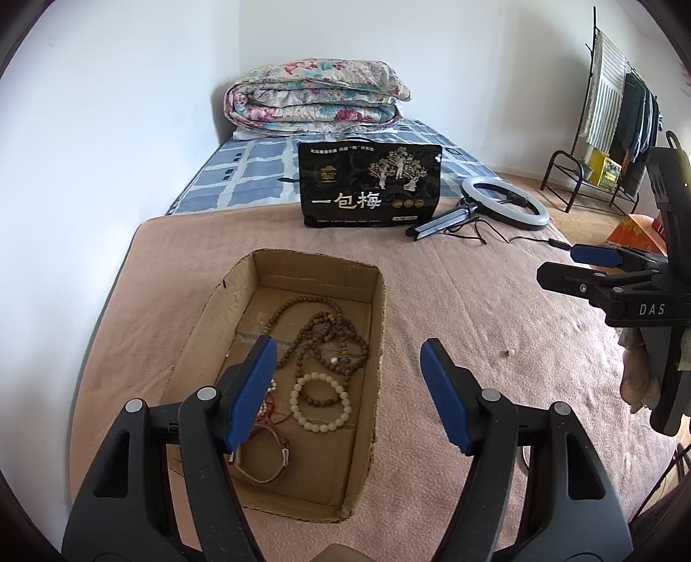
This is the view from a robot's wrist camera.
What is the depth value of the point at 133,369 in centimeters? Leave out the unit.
23.4
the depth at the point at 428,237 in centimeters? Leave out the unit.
45.0
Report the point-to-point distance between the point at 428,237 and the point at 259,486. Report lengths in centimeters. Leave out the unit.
43.5
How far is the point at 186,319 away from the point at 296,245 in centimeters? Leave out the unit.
20.4
